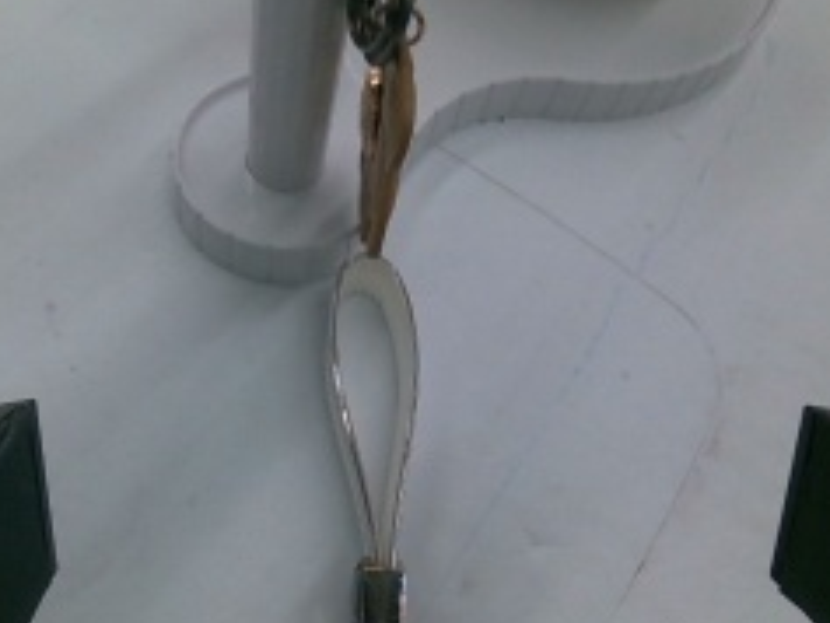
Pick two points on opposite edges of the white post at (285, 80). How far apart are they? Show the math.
Physical size ≈ 1.7 cm
Edge pixels: (253, 79), (333, 83)
Size in the image = √((333 − 253)² + (83 − 79)²) = 80 px
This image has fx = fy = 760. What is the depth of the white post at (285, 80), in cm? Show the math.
Distance = focal length × physical size / size in the image = 760 × 1.7 / 80 = 16.1 cm
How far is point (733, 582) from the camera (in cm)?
17.9
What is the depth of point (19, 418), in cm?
9.0
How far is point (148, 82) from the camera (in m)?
0.21
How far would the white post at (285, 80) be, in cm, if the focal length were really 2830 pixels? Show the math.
Distance = focal length × physical size / size in the image = 2830 × 1.7 / 80 = 60.1 cm
